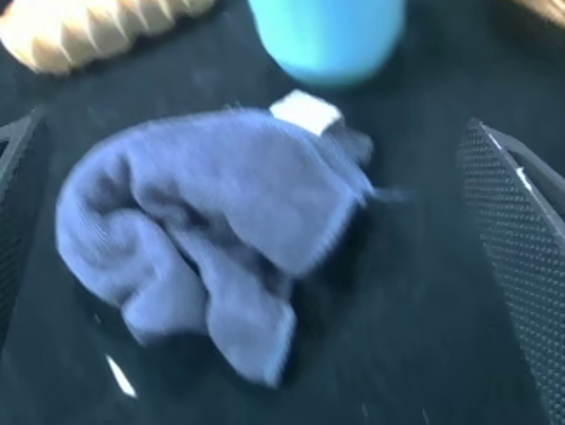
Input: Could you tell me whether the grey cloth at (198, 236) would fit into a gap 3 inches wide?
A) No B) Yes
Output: A) No
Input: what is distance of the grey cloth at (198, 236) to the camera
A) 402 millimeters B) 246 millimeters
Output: B) 246 millimeters
